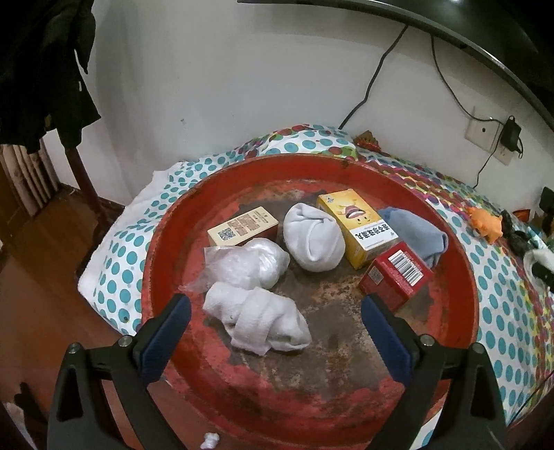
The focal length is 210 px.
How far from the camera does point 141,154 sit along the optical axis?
646 millimetres

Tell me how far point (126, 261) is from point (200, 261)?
0.716ft

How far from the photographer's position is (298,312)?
137mm

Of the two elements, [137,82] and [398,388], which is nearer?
[398,388]

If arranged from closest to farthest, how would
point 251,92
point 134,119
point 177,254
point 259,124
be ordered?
point 177,254 → point 251,92 → point 259,124 → point 134,119

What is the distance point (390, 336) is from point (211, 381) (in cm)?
12.1

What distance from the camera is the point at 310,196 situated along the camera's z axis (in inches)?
10.69

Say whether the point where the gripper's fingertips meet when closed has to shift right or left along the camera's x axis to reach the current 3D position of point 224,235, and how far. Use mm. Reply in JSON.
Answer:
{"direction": "left", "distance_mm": 45}

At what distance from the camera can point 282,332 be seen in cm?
12.0

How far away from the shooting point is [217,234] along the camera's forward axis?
18.2 centimetres

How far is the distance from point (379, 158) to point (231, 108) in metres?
0.365

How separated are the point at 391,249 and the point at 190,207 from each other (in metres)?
0.198

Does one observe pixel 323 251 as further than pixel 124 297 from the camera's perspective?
No

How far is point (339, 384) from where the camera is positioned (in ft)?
0.406

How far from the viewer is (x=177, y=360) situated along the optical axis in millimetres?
108

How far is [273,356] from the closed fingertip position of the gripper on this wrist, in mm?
56

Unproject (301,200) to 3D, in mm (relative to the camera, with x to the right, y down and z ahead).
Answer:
(32, -44, 264)

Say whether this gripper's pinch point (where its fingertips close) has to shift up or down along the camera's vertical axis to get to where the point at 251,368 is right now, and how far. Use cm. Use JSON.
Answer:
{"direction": "down", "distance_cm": 6.1}

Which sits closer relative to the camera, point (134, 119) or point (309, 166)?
point (309, 166)

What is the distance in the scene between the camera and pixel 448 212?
0.915ft

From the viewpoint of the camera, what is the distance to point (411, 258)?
15.3 cm

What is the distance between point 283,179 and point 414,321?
0.239 metres

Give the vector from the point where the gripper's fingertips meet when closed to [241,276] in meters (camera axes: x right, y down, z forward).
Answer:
(-0.024, -0.006, 0.017)

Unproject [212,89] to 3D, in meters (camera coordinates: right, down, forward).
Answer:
(-0.159, -0.363, 0.422)

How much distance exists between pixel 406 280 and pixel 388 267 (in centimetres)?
1.8

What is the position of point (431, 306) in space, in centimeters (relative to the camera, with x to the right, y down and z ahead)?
(15.9, 7.4, 16.6)

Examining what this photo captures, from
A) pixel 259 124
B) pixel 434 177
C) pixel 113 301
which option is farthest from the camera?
pixel 259 124
